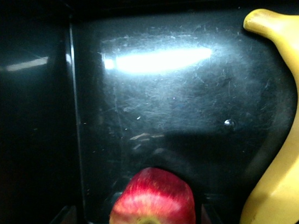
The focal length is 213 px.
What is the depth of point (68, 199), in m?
0.201
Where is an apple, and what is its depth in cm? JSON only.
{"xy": [152, 213], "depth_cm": 14.9}
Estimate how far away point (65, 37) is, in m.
0.194
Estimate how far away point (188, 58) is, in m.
0.188
